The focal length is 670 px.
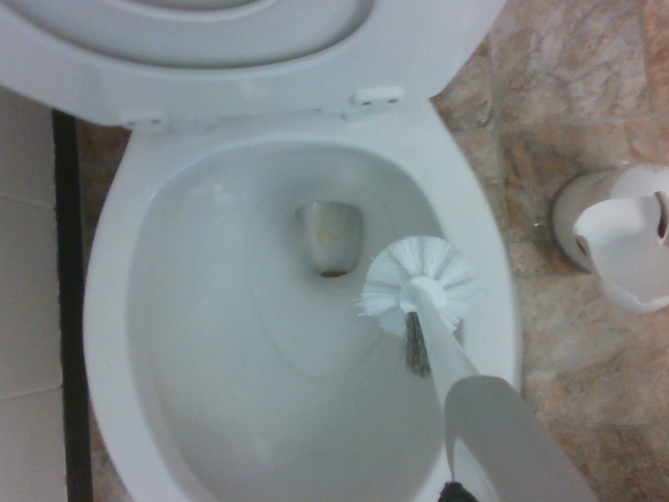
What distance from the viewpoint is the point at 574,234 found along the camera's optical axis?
0.807 m

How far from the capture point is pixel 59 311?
88.4cm

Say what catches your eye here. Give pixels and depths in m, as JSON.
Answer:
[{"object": "oval bowl", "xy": [105, 321], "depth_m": 0.556}]

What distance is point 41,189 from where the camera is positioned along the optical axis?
0.868 metres

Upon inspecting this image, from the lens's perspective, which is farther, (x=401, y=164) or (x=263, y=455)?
(x=263, y=455)

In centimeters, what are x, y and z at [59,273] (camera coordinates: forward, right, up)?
(89.1, -36.1, -3.0)

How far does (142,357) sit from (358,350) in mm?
225

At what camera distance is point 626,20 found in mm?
879

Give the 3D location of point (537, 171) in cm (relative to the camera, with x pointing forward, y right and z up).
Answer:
(87.8, 26.5, 10.4)

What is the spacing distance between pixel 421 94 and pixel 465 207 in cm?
9.4

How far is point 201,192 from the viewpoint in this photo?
0.624m

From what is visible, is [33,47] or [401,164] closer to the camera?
[33,47]

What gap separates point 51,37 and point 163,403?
315 mm

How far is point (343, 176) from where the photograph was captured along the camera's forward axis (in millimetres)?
673

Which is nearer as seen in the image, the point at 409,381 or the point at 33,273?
the point at 409,381

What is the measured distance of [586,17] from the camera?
88.7 centimetres

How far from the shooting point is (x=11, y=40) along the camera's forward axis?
0.412 m

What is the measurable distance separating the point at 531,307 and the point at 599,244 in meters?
0.139
